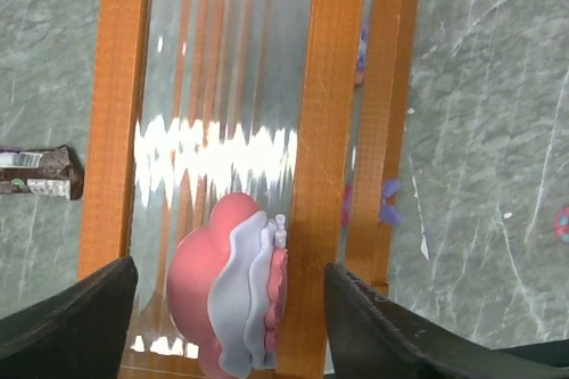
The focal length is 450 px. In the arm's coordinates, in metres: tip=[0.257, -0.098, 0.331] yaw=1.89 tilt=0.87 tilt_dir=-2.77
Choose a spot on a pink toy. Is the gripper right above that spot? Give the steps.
Pink toy: pixel (227, 274)
Spot straight below the gripper: (228, 268)
Error right in the image ≈ -0.001 m
Error up in the image ≈ -0.002 m
Image right, in the arm's axes = (cos(yaw), sin(yaw)) = (cos(1.89), sin(1.89)) = (-0.314, 0.949)
Image up, in the arm's axes = (-sin(yaw), cos(yaw)) = (-0.949, -0.314)
Move = error right · image right + error up · image up = -0.001 · (-0.314, 0.949) + (-0.002) · (-0.949, -0.314) = (0.002, 0.000) m
Target = tip + move = (0.257, -0.098) + (0.002, 0.000) = (0.259, -0.098) m
Length of the move = √(0.002² + 0.000²) = 0.002 m
Lined up (within 0.02 m)? 0.002 < 0.02, so yes
